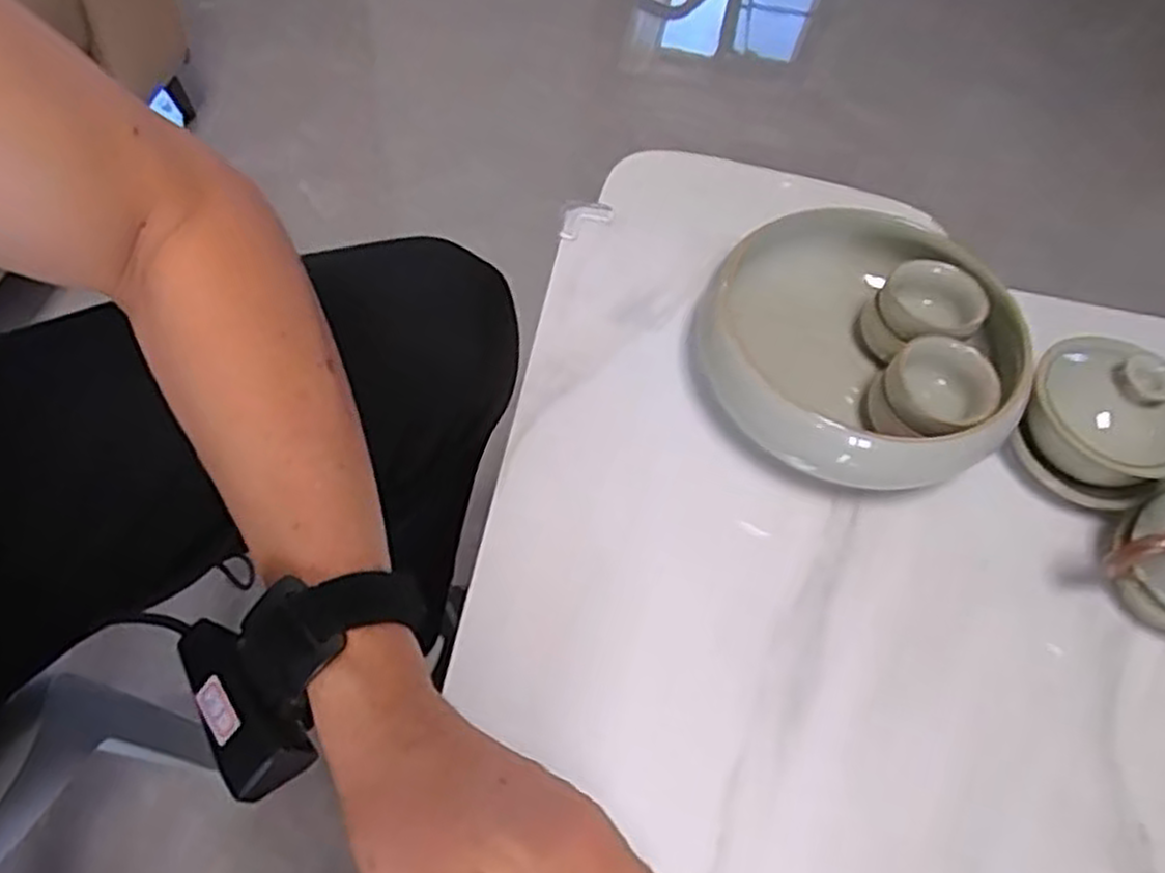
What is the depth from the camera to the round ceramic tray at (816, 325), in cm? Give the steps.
Edges: (689, 349), (1033, 349)
Actual size across the view: about 21.8 cm
Size in pixels = 1033 - 689 = 344 px
Focal length: about 810 px
Depth = focal length * actual size / size in pixels = 810 * 21.8 / 344 = 51.3 cm
